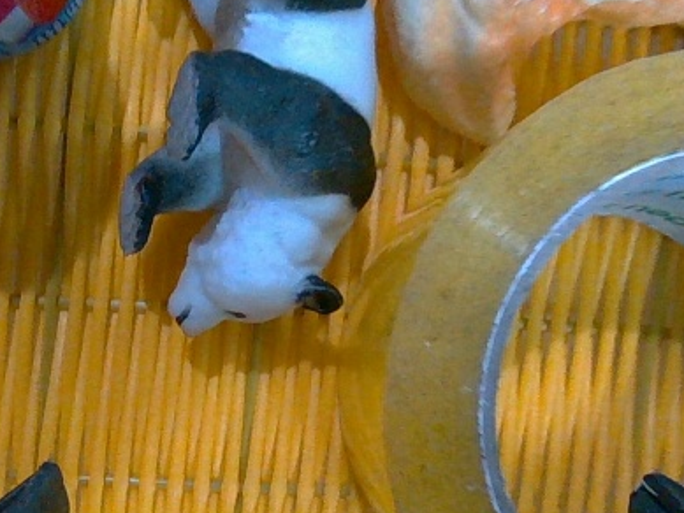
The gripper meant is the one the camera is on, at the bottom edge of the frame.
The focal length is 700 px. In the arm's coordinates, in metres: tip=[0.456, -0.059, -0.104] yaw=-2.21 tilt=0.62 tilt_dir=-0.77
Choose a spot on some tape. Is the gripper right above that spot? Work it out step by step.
Tape: at (454, 445)
Going straight down, the gripper lands at: (291, 466)
Error right in the image ~ 0.017 m
Error up in the image ~ 0.007 m
Image right, in the arm's axes = (cos(yaw), sin(yaw)) = (cos(-2.21), sin(-2.21)) = (-0.597, -0.803)
Image up, in the arm's axes = (-sin(yaw), cos(yaw)) = (0.803, -0.597)
Move = error right * image right + error up * image up = 0.017 * (-0.597, -0.803) + 0.007 * (0.803, -0.597) = (-0.005, -0.018) m
Goal = tip + move = (0.456, -0.059) + (-0.005, -0.018) = (0.451, -0.077) m
Distance to move = sqrt((-0.005)**2 + (-0.018)**2) = 0.019 m
Lined up (within 0.02 m)? 0.019 < 0.02, so yes
